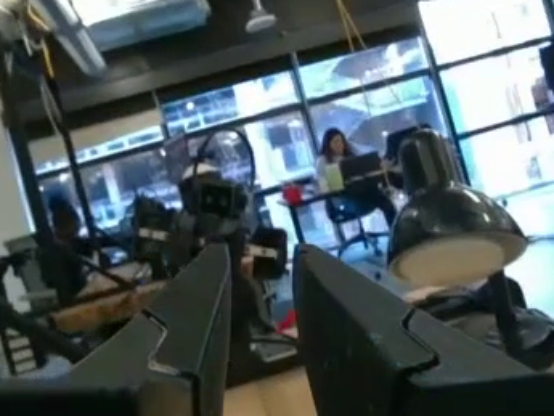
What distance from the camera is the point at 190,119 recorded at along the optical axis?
4.25 meters

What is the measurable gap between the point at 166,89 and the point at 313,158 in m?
1.34

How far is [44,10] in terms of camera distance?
2.61 metres

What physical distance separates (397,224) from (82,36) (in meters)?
3.18

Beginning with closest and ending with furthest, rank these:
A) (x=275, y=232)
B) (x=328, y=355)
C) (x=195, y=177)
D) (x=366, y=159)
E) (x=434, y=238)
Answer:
(x=328, y=355) → (x=434, y=238) → (x=275, y=232) → (x=195, y=177) → (x=366, y=159)

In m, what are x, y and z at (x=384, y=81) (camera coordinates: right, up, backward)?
(0.882, 1.059, -4.410)

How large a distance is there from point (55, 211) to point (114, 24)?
1673 mm

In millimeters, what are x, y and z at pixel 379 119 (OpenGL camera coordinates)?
(831, 731, -4373)

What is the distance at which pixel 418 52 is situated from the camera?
14.490 ft

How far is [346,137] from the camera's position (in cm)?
419.5

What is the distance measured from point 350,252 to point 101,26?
245.7cm

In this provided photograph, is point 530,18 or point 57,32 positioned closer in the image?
point 57,32

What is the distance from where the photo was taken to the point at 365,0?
4.24 meters

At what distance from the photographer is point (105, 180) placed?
4165 millimetres

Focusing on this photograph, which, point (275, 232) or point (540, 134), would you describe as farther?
point (540, 134)

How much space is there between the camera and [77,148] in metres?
4.18

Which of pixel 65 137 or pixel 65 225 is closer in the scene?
pixel 65 225

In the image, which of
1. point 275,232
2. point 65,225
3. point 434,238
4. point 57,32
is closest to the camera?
point 434,238

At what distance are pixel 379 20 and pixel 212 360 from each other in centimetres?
454.1

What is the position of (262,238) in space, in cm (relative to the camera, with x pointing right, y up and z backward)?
(-1.9, -3.5, -62.3)

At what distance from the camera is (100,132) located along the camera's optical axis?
418.9 cm

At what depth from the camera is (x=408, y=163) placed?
0.56 metres

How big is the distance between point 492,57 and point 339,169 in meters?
1.87
